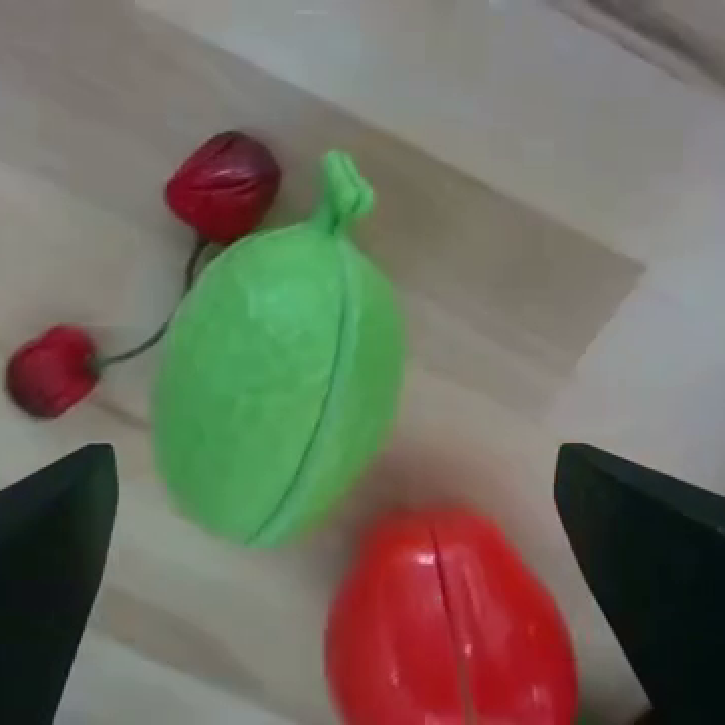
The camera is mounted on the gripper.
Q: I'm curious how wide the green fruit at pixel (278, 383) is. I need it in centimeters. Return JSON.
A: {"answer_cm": 4.7}
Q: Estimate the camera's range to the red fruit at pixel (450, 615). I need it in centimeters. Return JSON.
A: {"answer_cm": 14.1}
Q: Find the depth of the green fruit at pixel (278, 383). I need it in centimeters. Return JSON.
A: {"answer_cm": 11.4}
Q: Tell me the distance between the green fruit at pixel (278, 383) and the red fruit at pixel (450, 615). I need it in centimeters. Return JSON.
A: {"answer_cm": 6.8}
